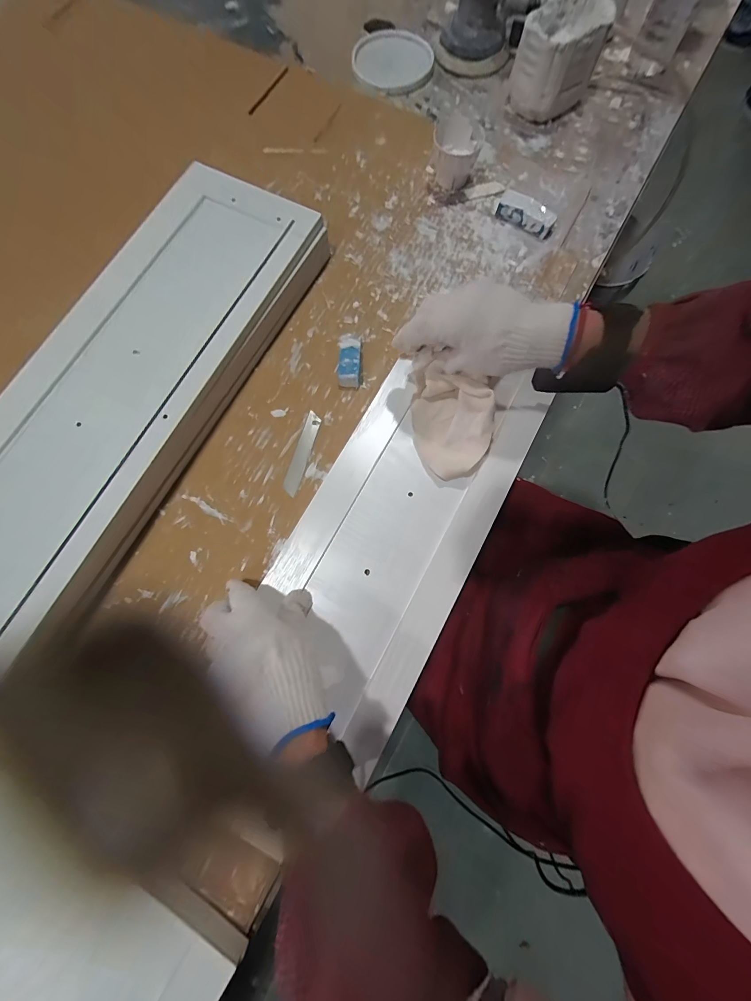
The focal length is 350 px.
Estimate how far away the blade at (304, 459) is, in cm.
39.7
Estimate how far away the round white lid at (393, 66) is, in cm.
54.0
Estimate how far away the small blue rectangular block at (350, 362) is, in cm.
41.4
